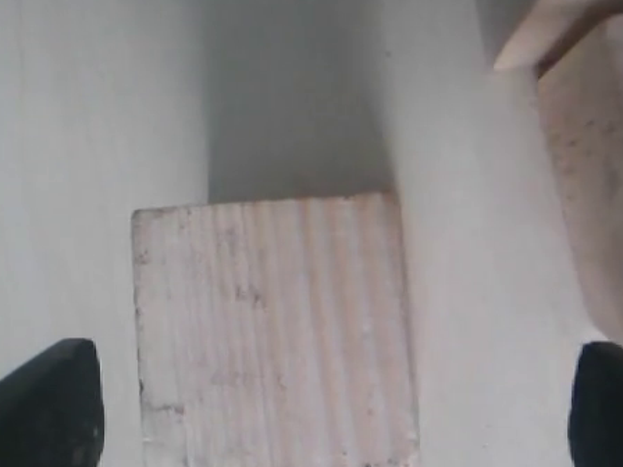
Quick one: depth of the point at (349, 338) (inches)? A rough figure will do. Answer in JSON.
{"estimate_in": 5}
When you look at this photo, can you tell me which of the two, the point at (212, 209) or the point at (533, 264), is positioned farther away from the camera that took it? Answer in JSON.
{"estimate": "point at (533, 264)"}
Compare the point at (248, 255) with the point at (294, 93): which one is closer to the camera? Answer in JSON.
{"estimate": "point at (248, 255)"}
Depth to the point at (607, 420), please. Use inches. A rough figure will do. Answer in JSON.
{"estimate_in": 4}
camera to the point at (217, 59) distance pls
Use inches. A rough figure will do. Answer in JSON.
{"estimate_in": 7}
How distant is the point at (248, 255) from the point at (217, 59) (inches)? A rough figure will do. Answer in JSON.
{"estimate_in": 3}
